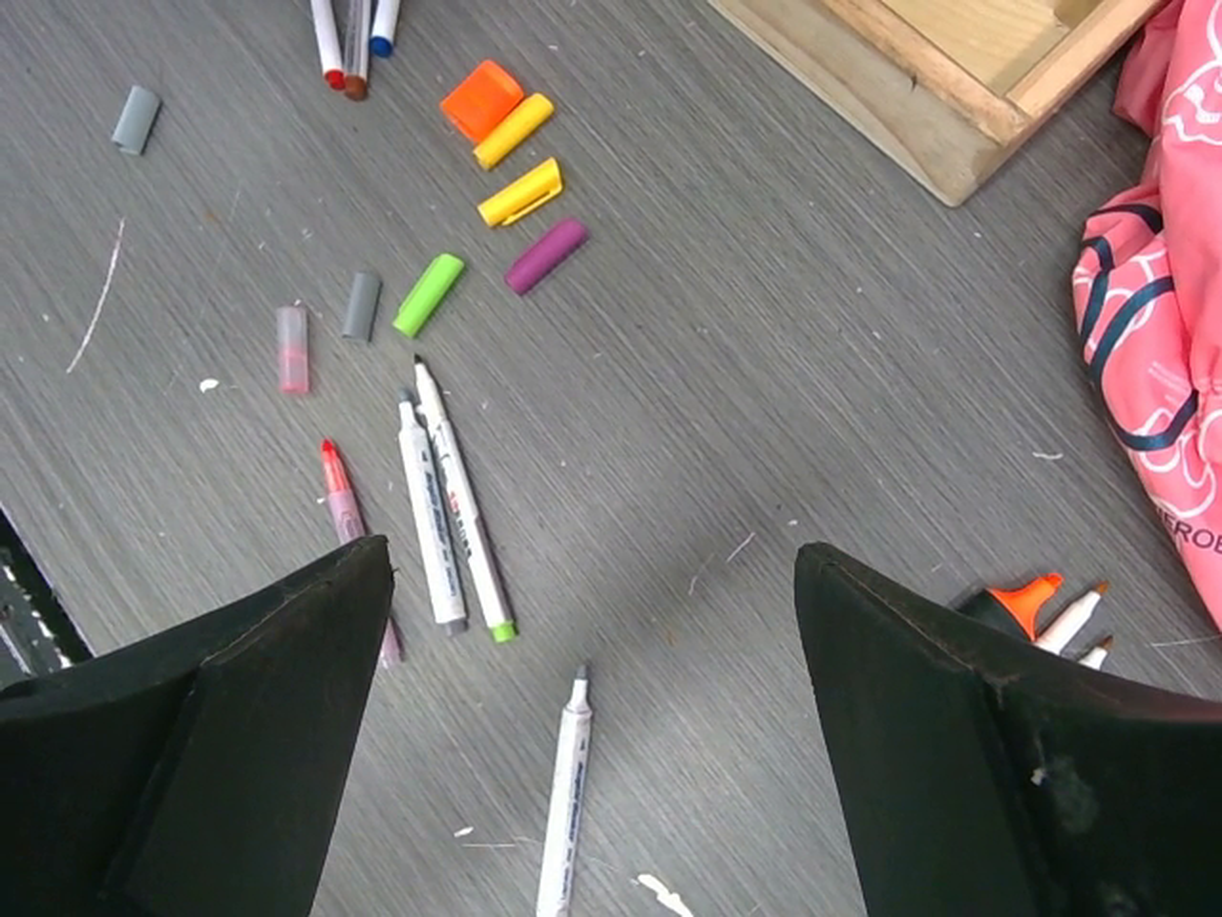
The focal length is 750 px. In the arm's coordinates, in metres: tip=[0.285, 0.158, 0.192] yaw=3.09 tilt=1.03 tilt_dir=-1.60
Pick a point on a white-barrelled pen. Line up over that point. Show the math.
White-barrelled pen: pixel (579, 734)
Going straight down, the gripper lands at: (616, 571)
Gap right in the image ≈ -0.016 m
Gap up in the image ≈ -0.068 m
Image right, in the arm's axes = (cos(yaw), sin(yaw)) = (cos(3.09), sin(3.09)) = (-0.999, 0.052)
Image up, in the arm's axes = (-sin(yaw), cos(yaw)) = (-0.052, -0.999)
Move = gap right * image right + gap up * image up = -0.016 * (-0.999, 0.052) + (-0.068) * (-0.052, -0.999) = (0.020, 0.067) m
Target = tip + move = (0.285, 0.158) + (0.020, 0.067) = (0.305, 0.225) m
Distance to move = sqrt(0.020^2 + 0.067^2) = 0.070 m
Already lined up (within 0.02 m)? 0.070 >= 0.02, so no
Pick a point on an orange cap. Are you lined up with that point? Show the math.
Orange cap: pixel (485, 96)
Going straight down, the gripper lands at: (616, 571)
Gap right in the image ≈ -0.058 m
Gap up in the image ≈ 0.215 m
Image right, in the arm's axes = (cos(yaw), sin(yaw)) = (cos(3.09), sin(3.09)) = (-0.999, 0.052)
Image up, in the arm's axes = (-sin(yaw), cos(yaw)) = (-0.052, -0.999)
Move = gap right * image right + gap up * image up = -0.058 * (-0.999, 0.052) + 0.215 * (-0.052, -0.999) = (0.047, -0.218) m
Target = tip + move = (0.285, 0.158) + (0.047, -0.218) = (0.332, -0.060) m
Distance to move = sqrt(0.047^2 + (-0.218)^2) = 0.223 m
Lined up (within 0.02 m)? 0.223 >= 0.02, so no
